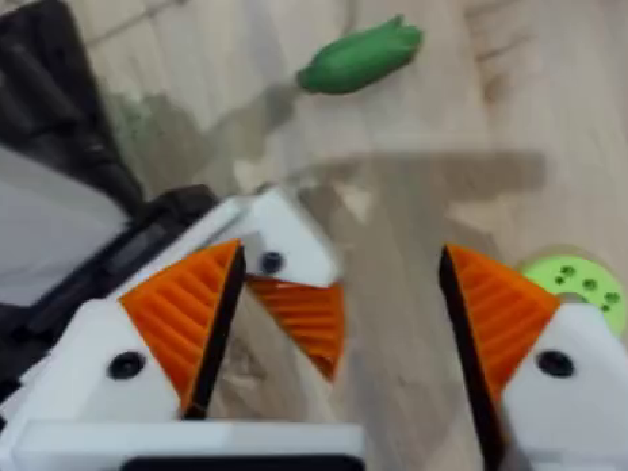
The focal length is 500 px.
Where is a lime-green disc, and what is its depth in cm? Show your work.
Location: (579, 284)
Edge pixels: (543, 257), (627, 312)
Apparent span = √((627 - 543)² + (312 - 257)²) = 100 px
Actual span ≈ 7.2 cm
Depth = focal length × actual span / apparent span = 500 × 7.2 / 100 = 36.0 cm
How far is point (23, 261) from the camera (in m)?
0.19
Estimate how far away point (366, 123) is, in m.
0.38
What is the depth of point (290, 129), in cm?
39.0
